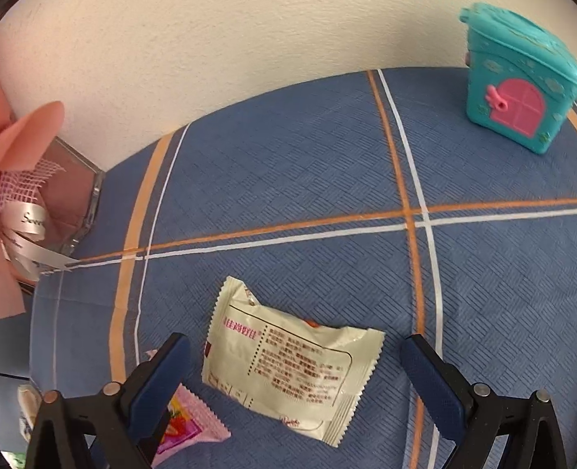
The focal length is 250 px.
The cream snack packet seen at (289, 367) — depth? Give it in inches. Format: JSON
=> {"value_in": 4.0}
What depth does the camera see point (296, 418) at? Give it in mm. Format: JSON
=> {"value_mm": 95}
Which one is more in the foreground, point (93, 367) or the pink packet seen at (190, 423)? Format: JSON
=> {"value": "pink packet seen at (190, 423)"}
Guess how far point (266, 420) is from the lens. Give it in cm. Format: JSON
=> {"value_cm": 11.0}
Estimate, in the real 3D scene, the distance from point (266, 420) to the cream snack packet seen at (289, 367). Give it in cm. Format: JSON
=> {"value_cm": 4.4}
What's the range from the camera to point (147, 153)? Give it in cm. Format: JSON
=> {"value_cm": 26.3}
